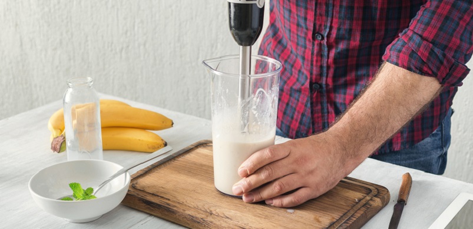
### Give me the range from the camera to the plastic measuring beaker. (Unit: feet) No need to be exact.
4

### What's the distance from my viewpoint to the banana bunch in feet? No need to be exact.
5

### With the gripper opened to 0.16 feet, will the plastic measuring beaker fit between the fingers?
No

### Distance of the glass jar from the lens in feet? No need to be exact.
4

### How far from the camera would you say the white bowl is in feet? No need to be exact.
4

